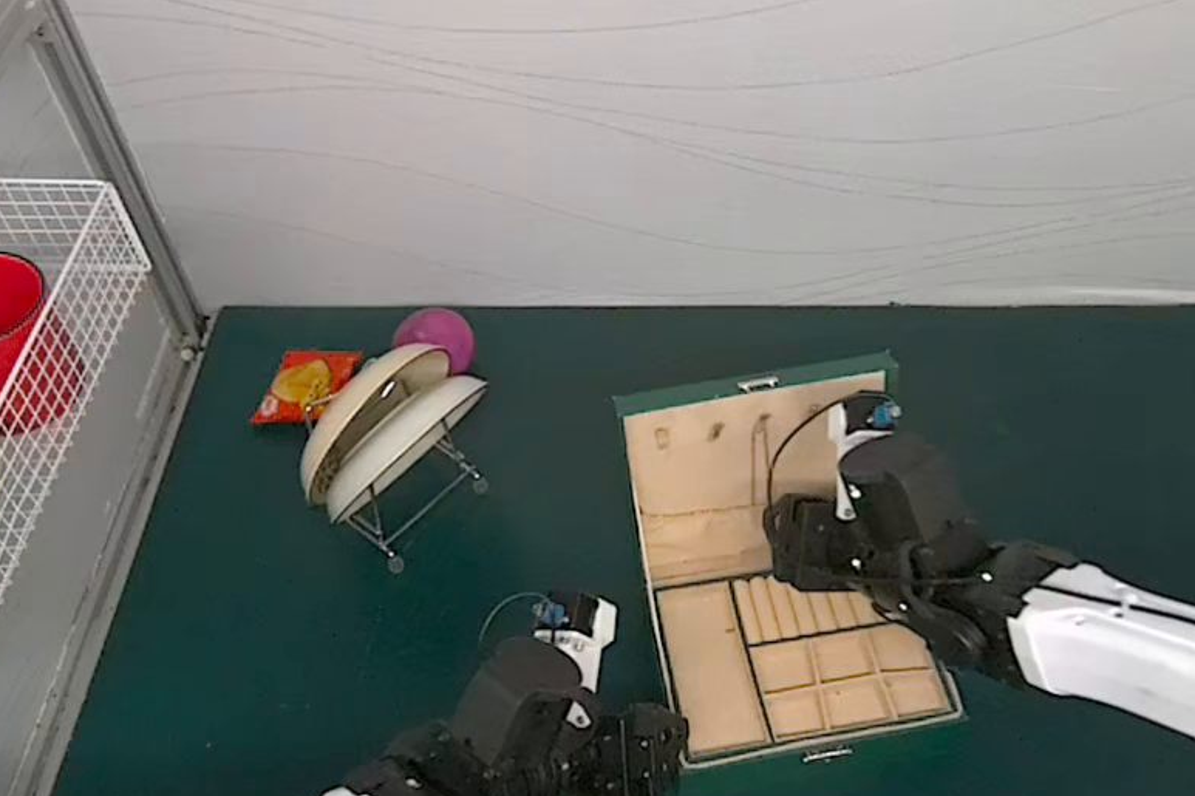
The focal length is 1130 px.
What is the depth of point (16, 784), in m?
0.952
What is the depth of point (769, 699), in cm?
88.4
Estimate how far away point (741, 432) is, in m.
0.926
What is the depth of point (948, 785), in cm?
87.9
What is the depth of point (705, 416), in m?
0.915
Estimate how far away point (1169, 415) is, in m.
1.187
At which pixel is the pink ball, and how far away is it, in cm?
(442, 328), 114.5 cm
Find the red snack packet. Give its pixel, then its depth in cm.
(303, 382), 114.8 cm
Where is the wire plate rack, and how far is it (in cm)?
(447, 466), 107.8 cm
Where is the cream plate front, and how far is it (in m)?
(441, 413), 0.917 m
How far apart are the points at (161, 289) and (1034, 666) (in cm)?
97.3
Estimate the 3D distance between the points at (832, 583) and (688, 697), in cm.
16.6
